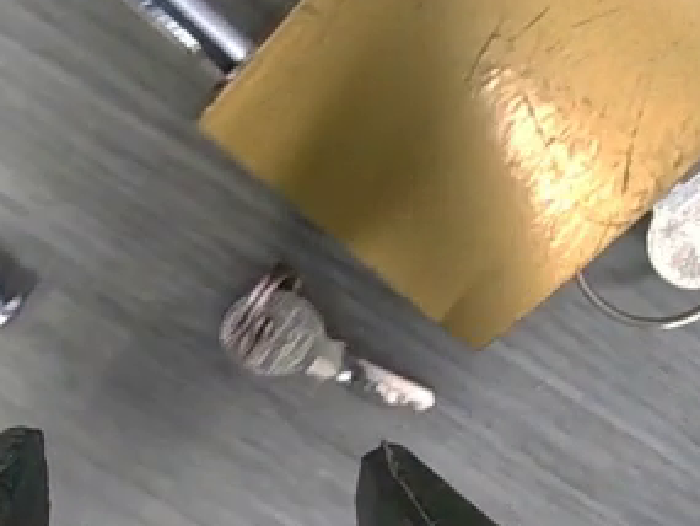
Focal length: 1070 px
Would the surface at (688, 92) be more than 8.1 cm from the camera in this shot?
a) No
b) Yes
b) Yes
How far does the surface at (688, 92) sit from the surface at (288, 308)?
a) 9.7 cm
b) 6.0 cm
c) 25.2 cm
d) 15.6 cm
b) 6.0 cm
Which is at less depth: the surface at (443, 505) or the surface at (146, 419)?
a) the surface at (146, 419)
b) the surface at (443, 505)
b) the surface at (443, 505)
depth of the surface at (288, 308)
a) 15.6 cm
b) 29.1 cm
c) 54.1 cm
a) 15.6 cm
